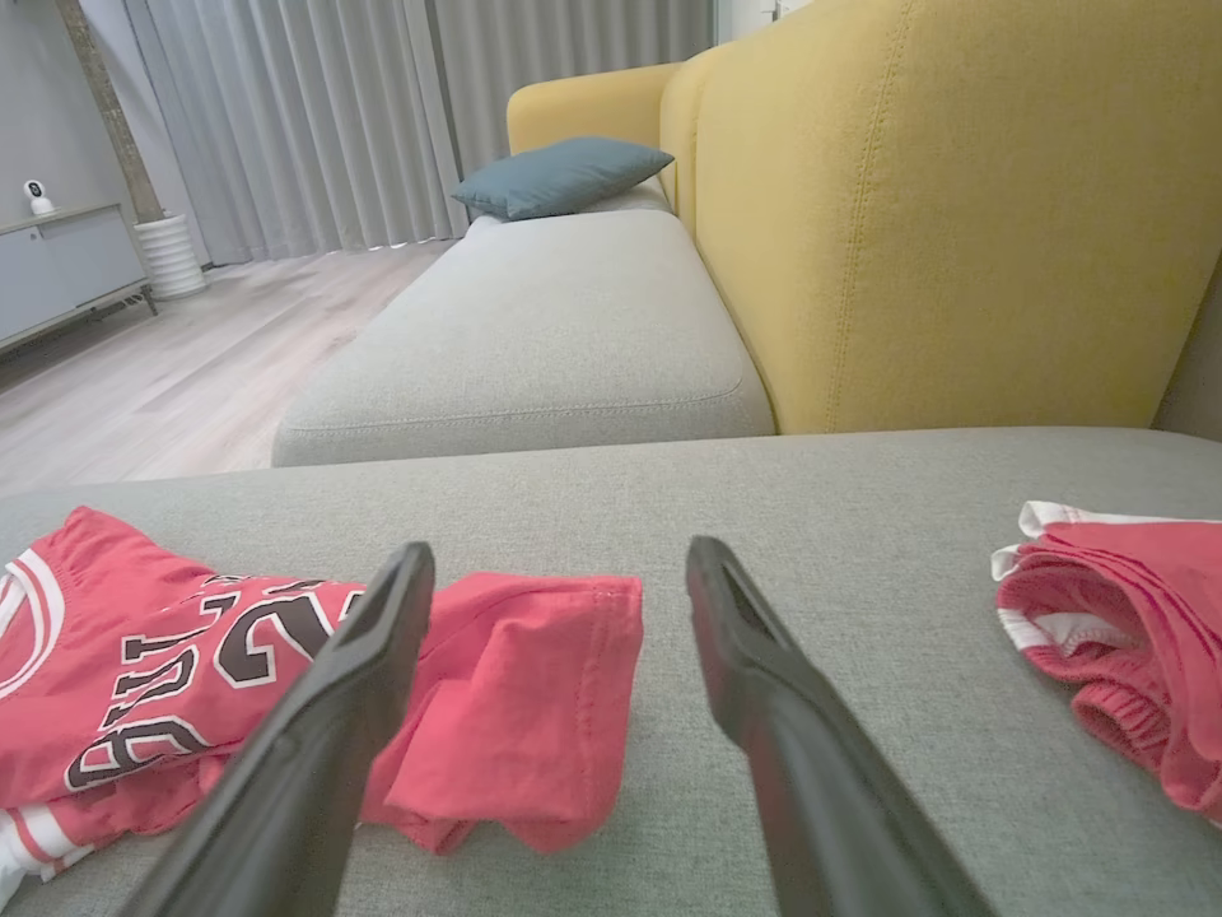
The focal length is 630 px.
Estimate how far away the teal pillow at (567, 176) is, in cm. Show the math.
Actual size ≈ 51.6 cm
Opposite edges: (469, 206), (657, 149)
Apparent size = √((657 - 469)² + (206 - 149)²) = 196 px
Distance from the camera = focal length × actual size / apparent size = 630 × 51.6 / 196 = 165.9 cm
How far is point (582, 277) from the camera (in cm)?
94.6
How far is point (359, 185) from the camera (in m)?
3.490
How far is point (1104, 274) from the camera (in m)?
0.457
